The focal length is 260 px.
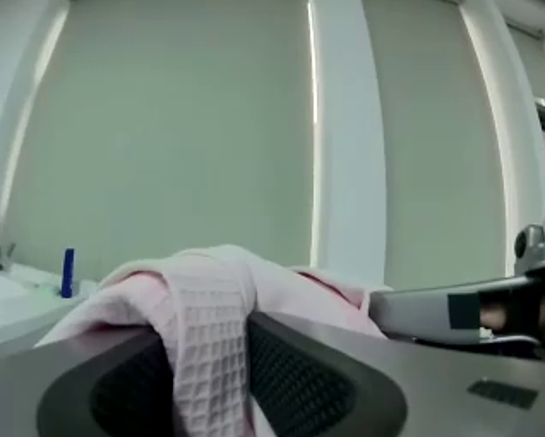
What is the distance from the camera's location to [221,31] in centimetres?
109.2

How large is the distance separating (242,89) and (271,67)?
0.599 feet

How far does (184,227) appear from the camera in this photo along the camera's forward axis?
3.299 feet

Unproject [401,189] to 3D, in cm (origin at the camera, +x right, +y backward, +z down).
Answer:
(55.9, -109.4, -11.5)

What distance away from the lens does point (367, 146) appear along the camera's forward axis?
3.119 feet

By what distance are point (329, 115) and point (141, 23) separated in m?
1.155

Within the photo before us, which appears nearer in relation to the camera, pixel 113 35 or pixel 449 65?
pixel 113 35

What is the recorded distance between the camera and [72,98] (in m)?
1.009

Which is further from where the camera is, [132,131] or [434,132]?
[434,132]

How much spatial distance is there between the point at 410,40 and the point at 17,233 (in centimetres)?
229.7

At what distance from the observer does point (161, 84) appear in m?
1.047

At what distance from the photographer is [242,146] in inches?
41.32

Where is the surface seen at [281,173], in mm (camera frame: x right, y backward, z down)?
(41, -1053, -180)

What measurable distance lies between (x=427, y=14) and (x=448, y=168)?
948mm

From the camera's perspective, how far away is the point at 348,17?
1008 mm

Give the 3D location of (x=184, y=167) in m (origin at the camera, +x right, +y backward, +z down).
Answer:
(-0.366, -1.024, -0.214)

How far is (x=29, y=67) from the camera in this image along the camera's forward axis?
922 mm

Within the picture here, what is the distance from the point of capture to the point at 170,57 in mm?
1062

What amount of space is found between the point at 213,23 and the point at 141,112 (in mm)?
615

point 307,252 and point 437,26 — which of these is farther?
point 437,26

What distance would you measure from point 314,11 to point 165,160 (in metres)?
1.045
